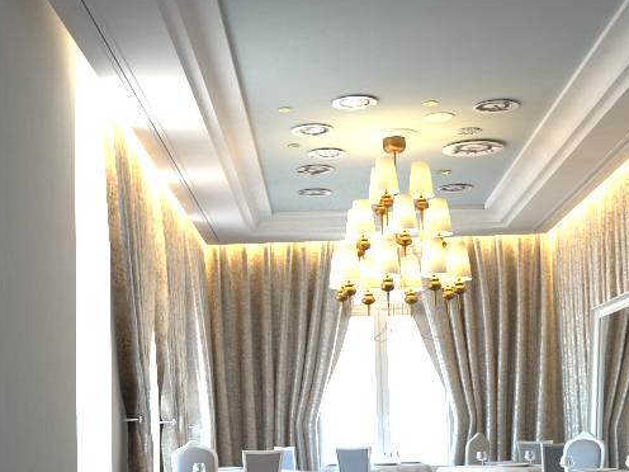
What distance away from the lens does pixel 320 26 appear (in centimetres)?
860

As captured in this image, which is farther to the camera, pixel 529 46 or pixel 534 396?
pixel 534 396

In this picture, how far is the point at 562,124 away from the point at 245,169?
3540 millimetres

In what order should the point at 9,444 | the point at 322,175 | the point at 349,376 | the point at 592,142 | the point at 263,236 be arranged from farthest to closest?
the point at 349,376 > the point at 263,236 > the point at 322,175 > the point at 592,142 > the point at 9,444

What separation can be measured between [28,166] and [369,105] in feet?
13.5

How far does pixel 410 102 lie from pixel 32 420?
5.05 meters

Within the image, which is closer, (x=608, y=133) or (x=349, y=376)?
(x=608, y=133)

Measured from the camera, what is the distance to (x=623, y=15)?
8512 mm

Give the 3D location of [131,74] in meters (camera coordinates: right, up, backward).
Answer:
(-1.41, 1.24, -8.70)

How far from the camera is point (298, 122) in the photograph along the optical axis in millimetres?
11178

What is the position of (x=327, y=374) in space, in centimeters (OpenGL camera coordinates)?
(19, -199, -1608)

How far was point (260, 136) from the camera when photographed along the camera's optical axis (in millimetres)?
11645

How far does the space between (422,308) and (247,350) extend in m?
2.63

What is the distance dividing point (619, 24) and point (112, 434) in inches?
212

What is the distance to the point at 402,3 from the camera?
8217 mm

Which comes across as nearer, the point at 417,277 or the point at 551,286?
the point at 417,277

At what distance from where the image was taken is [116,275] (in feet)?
33.0

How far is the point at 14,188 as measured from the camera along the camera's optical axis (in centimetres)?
700

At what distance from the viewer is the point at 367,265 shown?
39.3ft

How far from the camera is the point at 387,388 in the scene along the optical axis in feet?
54.3

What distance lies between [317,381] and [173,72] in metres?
8.12

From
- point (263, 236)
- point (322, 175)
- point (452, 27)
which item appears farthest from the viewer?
point (263, 236)

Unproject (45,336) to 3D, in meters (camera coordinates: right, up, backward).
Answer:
(-1.85, -0.69, -7.59)
